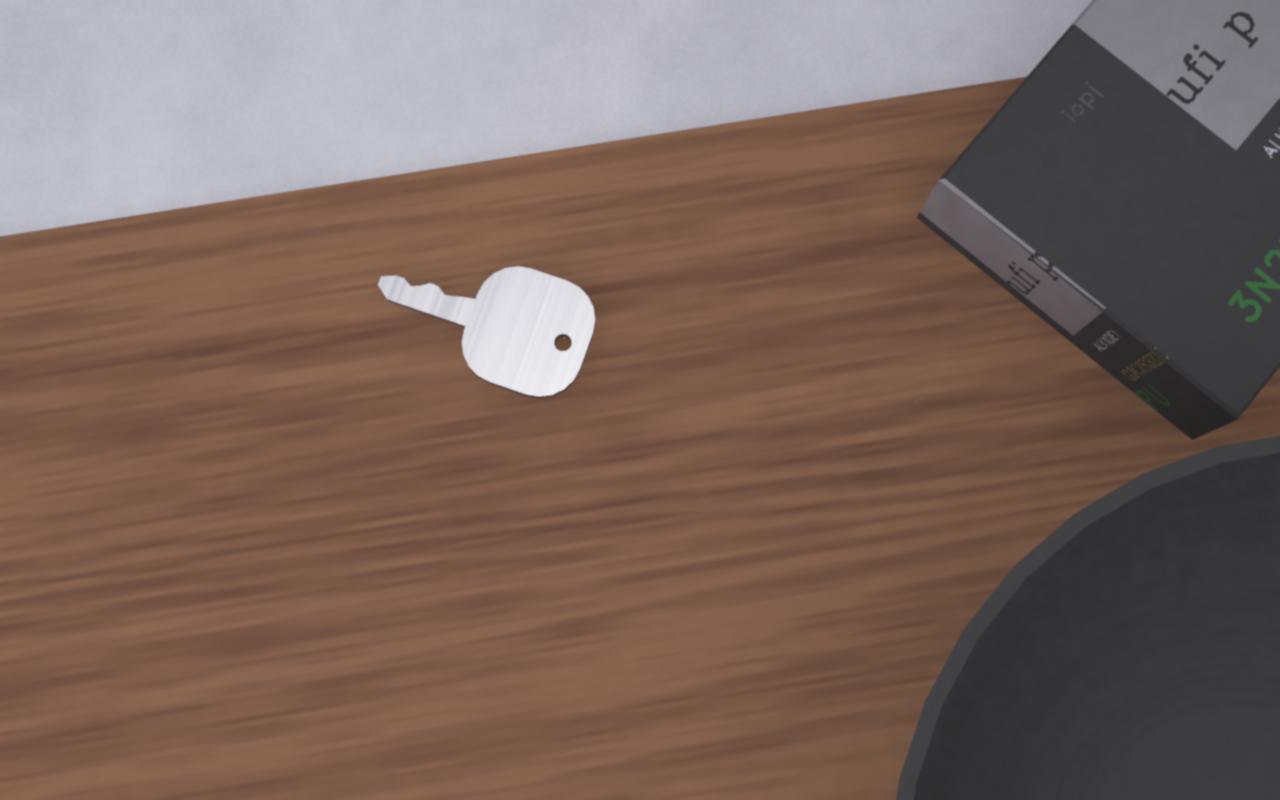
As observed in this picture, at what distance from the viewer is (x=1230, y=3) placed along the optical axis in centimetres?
35.2

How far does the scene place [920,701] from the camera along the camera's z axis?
0.356 m

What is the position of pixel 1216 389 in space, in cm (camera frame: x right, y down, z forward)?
(11.5, -0.2, 33.8)

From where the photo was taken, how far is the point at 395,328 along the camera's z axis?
1.212ft

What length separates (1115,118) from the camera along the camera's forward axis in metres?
0.347

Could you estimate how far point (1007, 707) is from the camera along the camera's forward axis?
1.096ft

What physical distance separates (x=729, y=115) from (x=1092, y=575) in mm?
130

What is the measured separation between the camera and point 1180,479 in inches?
11.95

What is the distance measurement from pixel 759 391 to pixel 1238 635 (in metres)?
0.112

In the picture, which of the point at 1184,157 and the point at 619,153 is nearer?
the point at 1184,157

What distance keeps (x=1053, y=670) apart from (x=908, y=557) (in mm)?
40

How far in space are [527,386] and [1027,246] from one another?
0.109 metres

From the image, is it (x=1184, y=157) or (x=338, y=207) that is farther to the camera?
(x=338, y=207)

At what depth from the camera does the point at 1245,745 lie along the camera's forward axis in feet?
1.150

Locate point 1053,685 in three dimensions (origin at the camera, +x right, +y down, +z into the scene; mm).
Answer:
(84, 58, 341)

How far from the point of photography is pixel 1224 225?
0.343 meters
